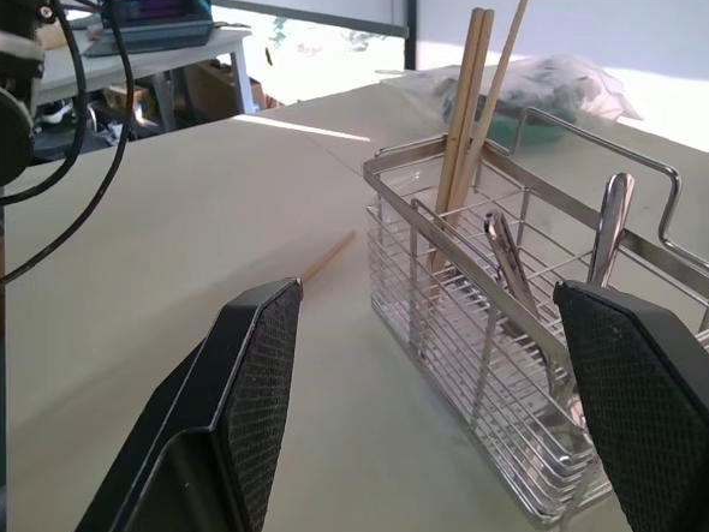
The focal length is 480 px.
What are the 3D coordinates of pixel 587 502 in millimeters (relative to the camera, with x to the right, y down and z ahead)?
(129, 131, 260)

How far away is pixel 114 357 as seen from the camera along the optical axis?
374 millimetres

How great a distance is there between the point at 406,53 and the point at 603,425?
1.216 m

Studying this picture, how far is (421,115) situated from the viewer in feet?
2.397

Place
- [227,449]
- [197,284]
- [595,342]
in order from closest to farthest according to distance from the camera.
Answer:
1. [227,449]
2. [595,342]
3. [197,284]

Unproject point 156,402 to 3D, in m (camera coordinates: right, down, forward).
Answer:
(-0.026, 0.018, 0.063)

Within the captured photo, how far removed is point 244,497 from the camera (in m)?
0.065

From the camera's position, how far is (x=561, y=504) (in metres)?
0.256

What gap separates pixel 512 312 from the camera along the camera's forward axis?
0.212 m

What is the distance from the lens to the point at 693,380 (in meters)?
0.063

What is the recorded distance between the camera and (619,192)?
0.212 m

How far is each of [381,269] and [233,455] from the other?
303mm

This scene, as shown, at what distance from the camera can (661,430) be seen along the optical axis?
66mm

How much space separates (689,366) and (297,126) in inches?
28.21

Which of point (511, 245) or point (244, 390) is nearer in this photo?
point (244, 390)

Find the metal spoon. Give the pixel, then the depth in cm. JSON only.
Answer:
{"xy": [611, 220], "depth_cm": 21.7}

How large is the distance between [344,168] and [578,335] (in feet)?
1.773

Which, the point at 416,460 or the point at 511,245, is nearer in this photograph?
the point at 511,245
